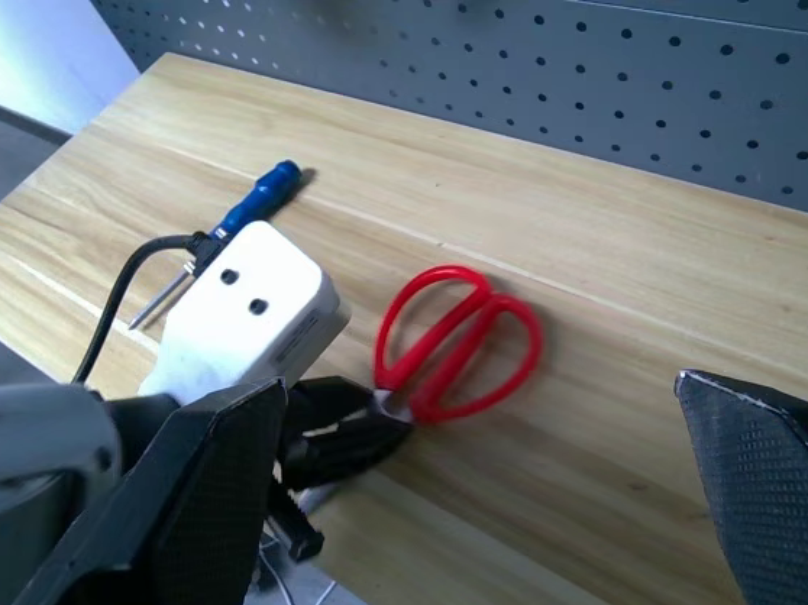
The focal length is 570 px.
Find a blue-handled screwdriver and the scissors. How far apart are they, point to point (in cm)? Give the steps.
Blue-handled screwdriver: at (272, 188), depth: about 38.8 cm
Scissors: at (485, 304), depth: about 30.9 cm
Gap across the image: about 16.2 cm
Depth gap = 38.8 - 30.9 = 7.9 cm
Straight-line distance = sqrt(gap across the image^2 + depth gap^2) = sqrt(16.2^2 + 7.9^2) = 18.0 cm
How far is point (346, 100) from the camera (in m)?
0.455
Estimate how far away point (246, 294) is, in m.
0.196
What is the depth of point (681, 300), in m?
0.292
